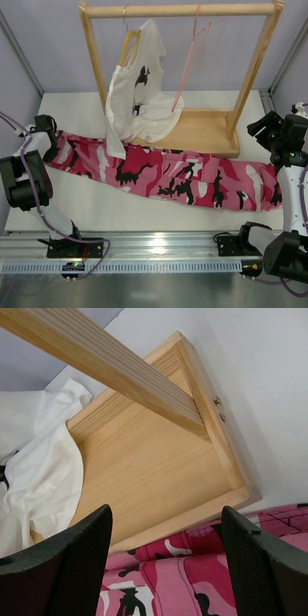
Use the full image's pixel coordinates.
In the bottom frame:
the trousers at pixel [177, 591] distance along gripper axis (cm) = 2.2
